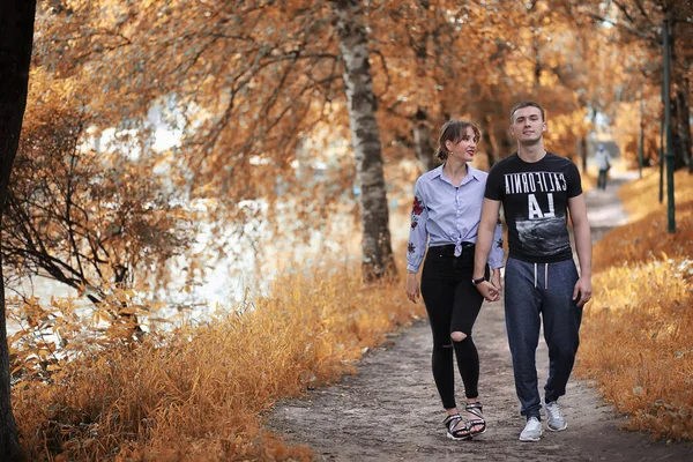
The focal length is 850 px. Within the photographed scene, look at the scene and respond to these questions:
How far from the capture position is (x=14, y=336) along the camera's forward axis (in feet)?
20.4

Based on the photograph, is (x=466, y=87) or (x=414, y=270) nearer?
(x=414, y=270)

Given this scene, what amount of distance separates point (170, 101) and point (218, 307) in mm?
4769

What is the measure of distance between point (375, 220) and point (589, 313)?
4050 mm

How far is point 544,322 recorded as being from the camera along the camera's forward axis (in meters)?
5.30

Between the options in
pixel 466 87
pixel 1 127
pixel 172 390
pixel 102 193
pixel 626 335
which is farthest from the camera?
pixel 466 87

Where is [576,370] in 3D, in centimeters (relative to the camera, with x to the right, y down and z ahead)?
(196, 118, 723)

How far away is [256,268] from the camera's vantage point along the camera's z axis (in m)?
11.9

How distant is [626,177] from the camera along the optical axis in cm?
4738

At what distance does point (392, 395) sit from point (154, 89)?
6.53m

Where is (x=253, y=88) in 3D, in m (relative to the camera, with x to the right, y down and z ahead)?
(-1.53, -2.35, 13.99)

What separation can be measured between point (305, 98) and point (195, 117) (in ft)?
7.96

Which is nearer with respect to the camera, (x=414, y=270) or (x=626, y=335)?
(x=414, y=270)

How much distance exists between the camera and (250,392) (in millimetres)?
6047

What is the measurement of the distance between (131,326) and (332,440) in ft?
6.90

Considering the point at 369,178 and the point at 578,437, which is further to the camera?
the point at 369,178

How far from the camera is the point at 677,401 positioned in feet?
16.4

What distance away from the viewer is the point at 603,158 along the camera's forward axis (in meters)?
34.4

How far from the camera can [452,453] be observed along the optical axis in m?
5.13

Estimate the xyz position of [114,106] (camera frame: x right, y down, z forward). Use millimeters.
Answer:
(-3023, -1621, 11102)

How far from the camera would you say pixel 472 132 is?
526cm

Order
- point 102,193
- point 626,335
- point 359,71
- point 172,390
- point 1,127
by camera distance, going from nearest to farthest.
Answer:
point 1,127 → point 172,390 → point 626,335 → point 102,193 → point 359,71

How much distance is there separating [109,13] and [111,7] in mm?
246
